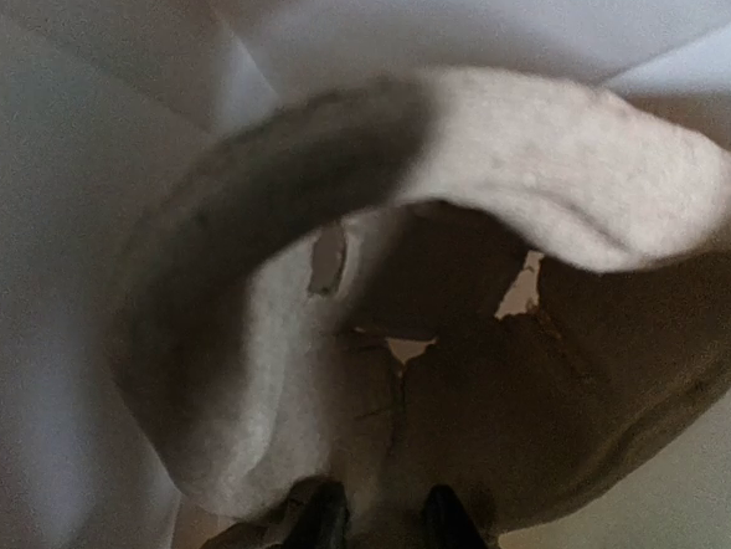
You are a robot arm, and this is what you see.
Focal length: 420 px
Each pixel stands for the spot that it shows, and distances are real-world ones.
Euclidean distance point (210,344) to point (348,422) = 4.8 cm
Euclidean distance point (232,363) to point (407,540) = 5.6 cm
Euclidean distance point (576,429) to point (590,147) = 7.1 cm
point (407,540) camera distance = 8.2 cm
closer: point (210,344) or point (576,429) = Point (210,344)
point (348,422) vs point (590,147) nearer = Point (590,147)
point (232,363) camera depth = 7.4 cm
